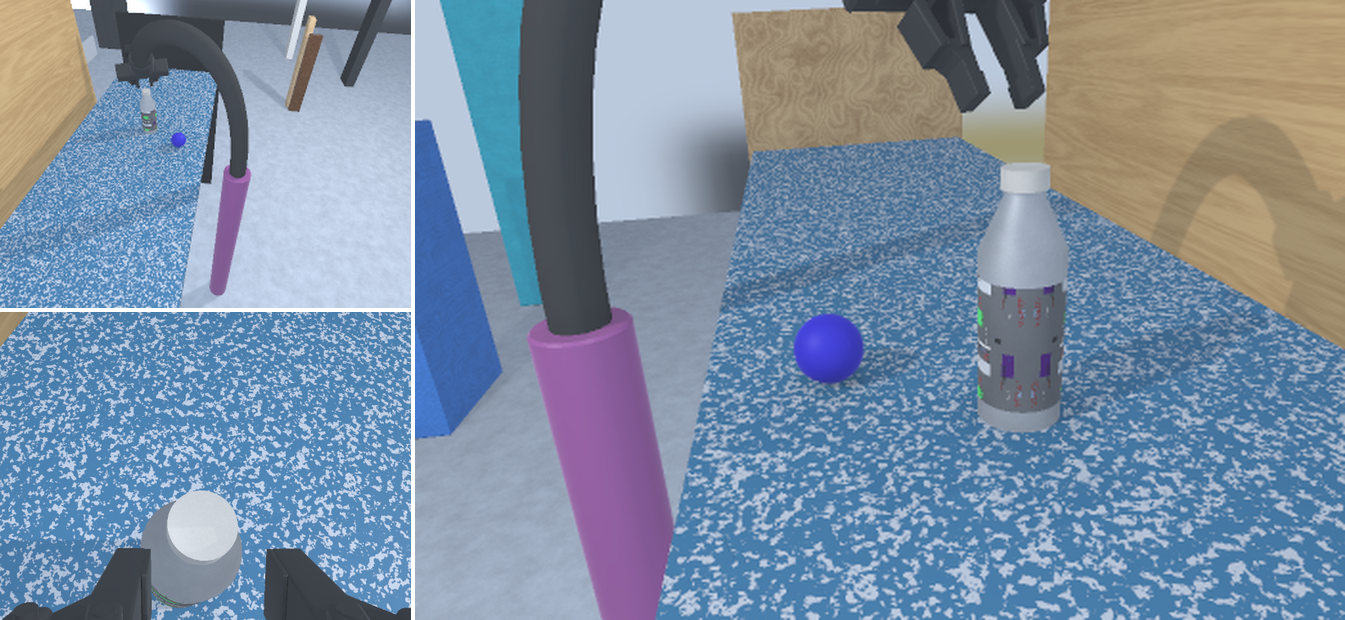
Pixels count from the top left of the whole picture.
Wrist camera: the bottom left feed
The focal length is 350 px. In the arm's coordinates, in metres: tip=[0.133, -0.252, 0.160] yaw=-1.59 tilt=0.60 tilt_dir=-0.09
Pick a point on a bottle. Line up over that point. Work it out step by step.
Bottle: pixel (195, 542)
Where the gripper would land if it went straight down: (186, 597)
Gap right in the picture ≈ 0.001 m
Gap up in the picture ≈ 0.018 m
Picture right, in the arm's axes = (cos(yaw), sin(yaw)) = (cos(-1.59), sin(-1.59)) = (-0.019, -1.000)
Picture up, in the arm's axes = (-sin(yaw), cos(yaw)) = (1.000, -0.019)
Move = gap right × picture right + gap up × picture up = 0.001 × (-0.019, -1.000) + 0.018 × (1.000, -0.019) = (0.018, -0.001) m
Target = tip + move = (0.133, -0.252) + (0.018, -0.001) = (0.151, -0.253) m
Distance to move = √(0.018² + (-0.001)²) = 0.018 m
Lined up to begin with (within 0.02 m)? 0.018 < 0.02, so yes
